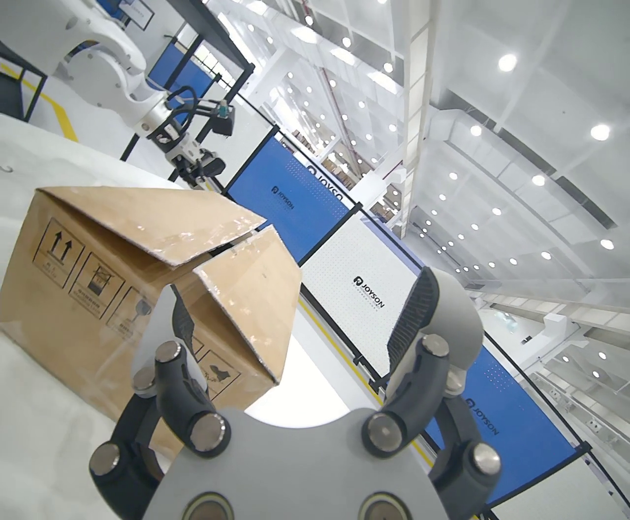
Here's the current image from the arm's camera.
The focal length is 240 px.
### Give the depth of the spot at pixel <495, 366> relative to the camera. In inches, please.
Seen from the camera, the spot at pixel <495, 366> lies at a depth of 78.7 inches.

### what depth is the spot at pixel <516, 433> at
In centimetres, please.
The z-distance from the camera to the spot at pixel <516, 433> is 189.5 centimetres.

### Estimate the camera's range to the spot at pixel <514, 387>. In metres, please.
From where the picture was taken, the spot at pixel <514, 387> is about 1.932 metres away.

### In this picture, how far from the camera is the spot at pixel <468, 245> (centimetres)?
From where the picture was taken, the spot at pixel <468, 245> is about 708.9 centimetres away.

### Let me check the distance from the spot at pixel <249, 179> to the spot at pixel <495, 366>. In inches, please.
The distance of the spot at pixel <249, 179> from the spot at pixel <495, 366> is about 128.7 inches.

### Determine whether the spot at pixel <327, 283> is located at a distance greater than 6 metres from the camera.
nope

